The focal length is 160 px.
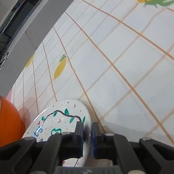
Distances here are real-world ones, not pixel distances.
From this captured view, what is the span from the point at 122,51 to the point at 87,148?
0.117 metres

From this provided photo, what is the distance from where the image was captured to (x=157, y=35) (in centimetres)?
16.3

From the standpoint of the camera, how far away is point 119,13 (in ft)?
0.752

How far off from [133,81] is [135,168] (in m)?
0.113

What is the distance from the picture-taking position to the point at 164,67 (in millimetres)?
143

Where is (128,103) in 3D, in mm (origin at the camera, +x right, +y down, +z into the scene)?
(40, 16, 157)

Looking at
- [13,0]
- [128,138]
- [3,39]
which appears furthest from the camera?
[3,39]

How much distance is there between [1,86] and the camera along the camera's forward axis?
1.454 metres

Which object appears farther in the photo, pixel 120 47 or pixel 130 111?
pixel 120 47

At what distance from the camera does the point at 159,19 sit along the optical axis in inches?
6.65

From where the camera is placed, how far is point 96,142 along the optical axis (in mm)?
96

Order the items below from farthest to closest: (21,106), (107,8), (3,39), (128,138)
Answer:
(3,39) → (21,106) → (107,8) → (128,138)

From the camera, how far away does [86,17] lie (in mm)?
302

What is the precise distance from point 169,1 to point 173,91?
117mm

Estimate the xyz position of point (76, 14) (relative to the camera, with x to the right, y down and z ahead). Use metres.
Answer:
(-0.024, -0.156, 0.341)

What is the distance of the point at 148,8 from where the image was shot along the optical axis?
0.188 meters

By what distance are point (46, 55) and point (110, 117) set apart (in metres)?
0.246

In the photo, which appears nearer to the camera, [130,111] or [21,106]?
[130,111]

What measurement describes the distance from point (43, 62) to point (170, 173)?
0.340 metres

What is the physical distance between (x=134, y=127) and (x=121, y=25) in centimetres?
14.0

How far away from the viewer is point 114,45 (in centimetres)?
20.6

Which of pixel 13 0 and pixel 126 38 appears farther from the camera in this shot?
pixel 13 0

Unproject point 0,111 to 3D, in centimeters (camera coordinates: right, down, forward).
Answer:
(-13.7, 3.9, 24.2)
